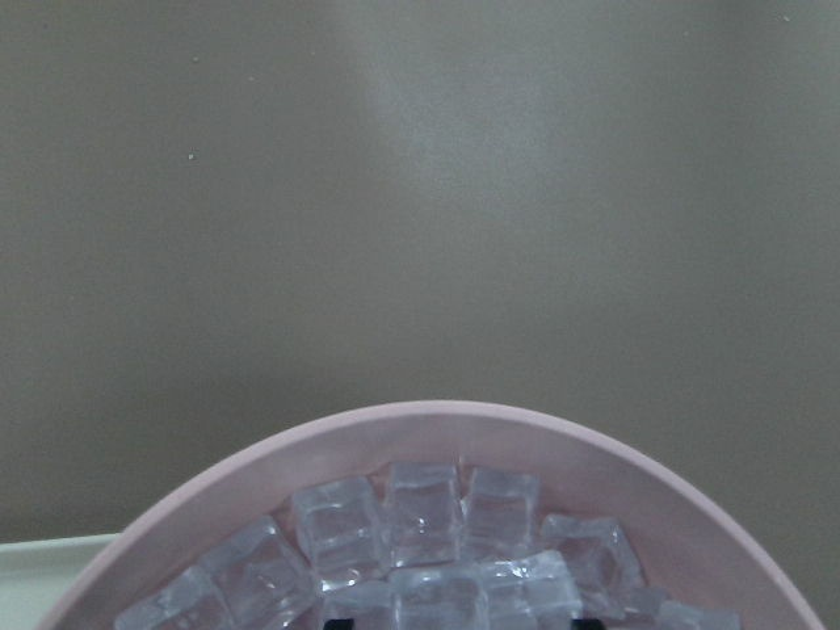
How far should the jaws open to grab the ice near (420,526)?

2.0 cm

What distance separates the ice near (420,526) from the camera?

16.8 cm

